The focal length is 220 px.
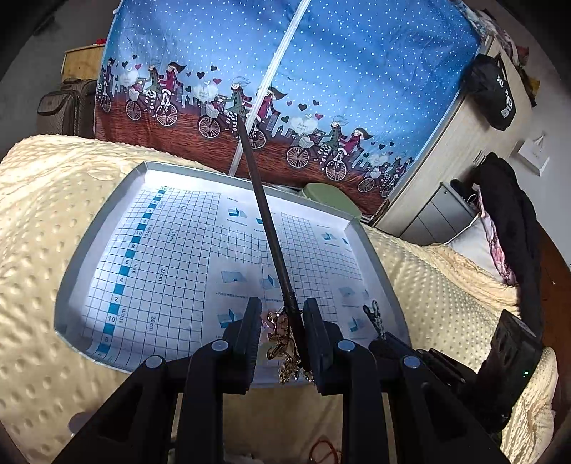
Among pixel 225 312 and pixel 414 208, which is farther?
pixel 414 208

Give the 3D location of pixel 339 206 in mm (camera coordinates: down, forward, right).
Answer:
(-171, 863, 235)

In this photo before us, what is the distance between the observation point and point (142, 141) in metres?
0.724

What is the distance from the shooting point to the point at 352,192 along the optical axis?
97.7 centimetres

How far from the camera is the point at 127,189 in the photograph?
0.694ft

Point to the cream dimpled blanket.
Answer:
(35, 214)

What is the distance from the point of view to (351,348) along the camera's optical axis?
7.5 centimetres

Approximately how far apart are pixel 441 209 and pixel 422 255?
2.140 ft

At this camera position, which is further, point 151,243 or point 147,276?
point 151,243

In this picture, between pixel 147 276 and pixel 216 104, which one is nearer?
pixel 147 276

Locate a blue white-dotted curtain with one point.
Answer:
(321,54)

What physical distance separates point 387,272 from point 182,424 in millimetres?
366

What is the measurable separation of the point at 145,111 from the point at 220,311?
897 mm

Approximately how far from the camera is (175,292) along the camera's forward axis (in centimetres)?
18.3

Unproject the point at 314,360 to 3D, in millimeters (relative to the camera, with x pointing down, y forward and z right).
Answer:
(43, 77, 12)

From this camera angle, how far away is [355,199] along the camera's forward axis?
3.318 ft

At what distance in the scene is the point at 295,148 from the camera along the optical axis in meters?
0.791

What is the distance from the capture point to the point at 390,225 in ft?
4.016

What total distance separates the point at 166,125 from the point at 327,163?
681 mm

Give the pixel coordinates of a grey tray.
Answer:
(82, 250)
